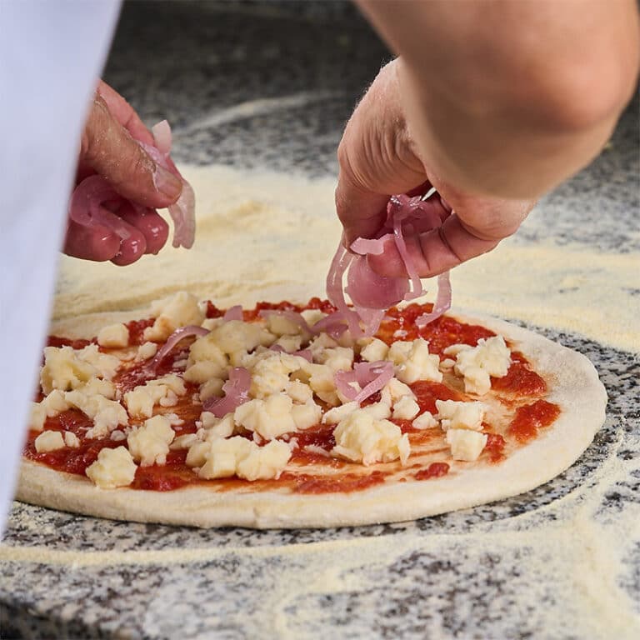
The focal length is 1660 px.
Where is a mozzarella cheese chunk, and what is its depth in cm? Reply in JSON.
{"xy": [245, 459], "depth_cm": 77.9}
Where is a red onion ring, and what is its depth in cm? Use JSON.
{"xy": [177, 340], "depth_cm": 91.1}
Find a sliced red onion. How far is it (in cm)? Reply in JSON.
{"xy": [187, 195], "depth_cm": 94.7}
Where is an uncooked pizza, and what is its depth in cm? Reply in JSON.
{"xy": [305, 404], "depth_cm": 82.7}
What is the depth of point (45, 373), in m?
0.869
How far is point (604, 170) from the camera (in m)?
1.243
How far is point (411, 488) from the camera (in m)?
0.764
